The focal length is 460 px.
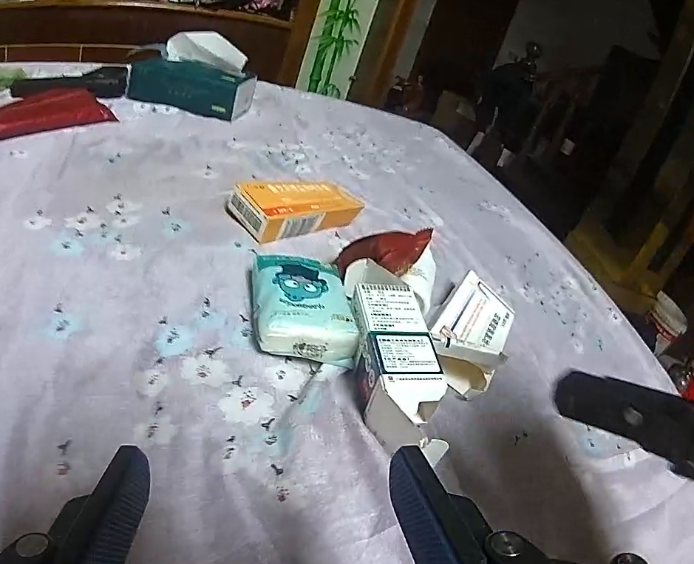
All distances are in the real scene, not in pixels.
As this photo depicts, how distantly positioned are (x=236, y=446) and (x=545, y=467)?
0.187 metres

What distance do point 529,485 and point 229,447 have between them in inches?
6.73

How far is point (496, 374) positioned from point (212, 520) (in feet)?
0.707

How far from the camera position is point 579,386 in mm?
158

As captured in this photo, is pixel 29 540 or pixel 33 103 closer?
pixel 29 540

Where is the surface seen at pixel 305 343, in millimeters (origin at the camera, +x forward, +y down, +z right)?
(235, 32, -21)

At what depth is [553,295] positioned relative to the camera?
44.2 centimetres

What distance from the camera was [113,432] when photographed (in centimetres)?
16.9

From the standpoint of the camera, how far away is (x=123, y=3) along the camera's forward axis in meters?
0.811

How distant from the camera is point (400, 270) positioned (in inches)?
11.62

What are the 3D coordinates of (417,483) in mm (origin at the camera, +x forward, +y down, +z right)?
(98, 46, 18)

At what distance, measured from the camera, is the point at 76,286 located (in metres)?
0.229

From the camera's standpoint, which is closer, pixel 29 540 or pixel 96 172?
pixel 29 540

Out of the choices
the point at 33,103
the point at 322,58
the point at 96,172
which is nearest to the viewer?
the point at 96,172

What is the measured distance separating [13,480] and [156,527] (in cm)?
6.3

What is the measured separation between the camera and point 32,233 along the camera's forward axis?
0.250m

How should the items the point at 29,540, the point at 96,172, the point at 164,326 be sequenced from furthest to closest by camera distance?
the point at 96,172 → the point at 164,326 → the point at 29,540

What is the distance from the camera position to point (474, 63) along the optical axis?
437.9 cm

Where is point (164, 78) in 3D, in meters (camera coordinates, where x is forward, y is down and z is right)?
(0.484, -0.255, -0.210)

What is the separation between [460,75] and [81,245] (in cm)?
484.6

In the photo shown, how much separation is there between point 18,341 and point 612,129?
366.6 centimetres

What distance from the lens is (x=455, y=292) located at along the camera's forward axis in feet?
1.067

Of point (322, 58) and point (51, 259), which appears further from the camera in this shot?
point (322, 58)
